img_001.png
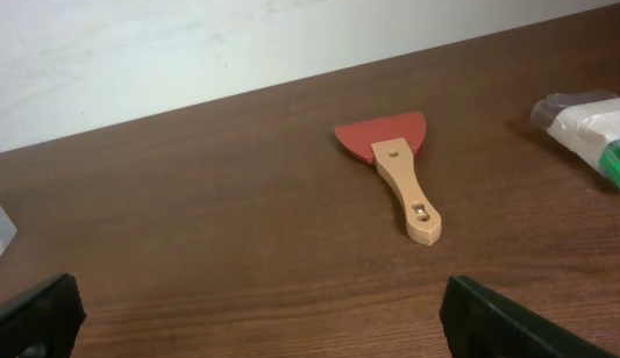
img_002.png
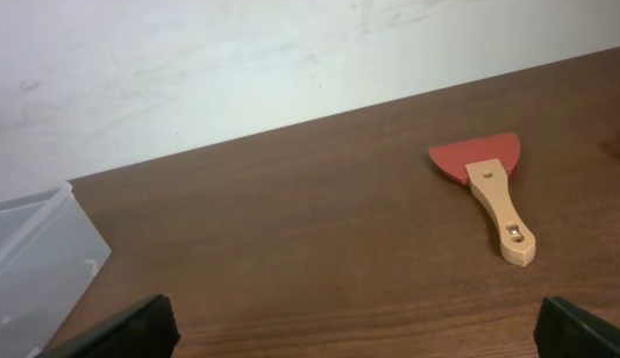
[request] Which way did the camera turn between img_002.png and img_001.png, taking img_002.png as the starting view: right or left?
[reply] right
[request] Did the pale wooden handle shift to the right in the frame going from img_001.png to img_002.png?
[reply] yes
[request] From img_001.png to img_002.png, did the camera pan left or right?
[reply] left
